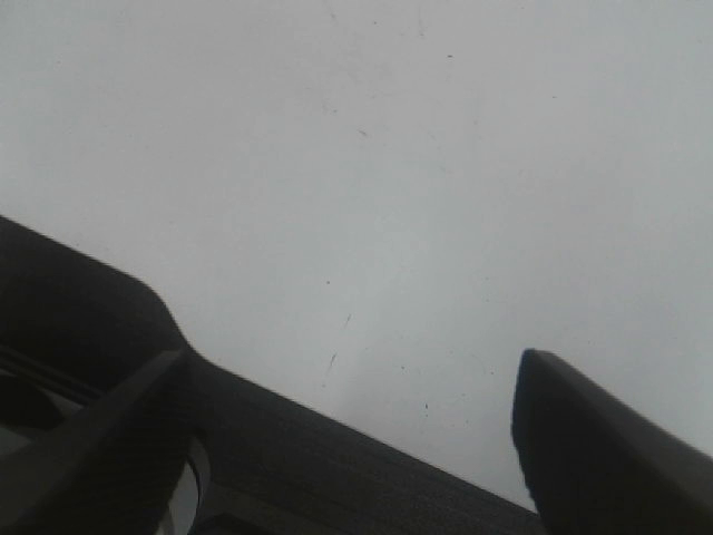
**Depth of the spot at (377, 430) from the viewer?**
319 millimeters

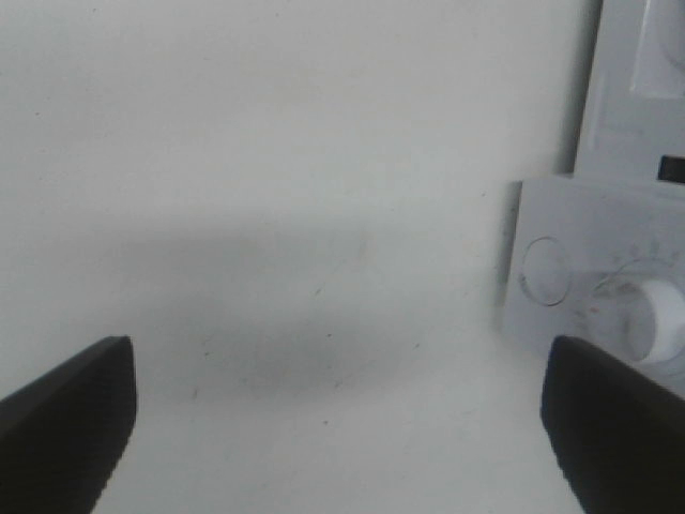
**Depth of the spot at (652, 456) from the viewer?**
85 millimeters

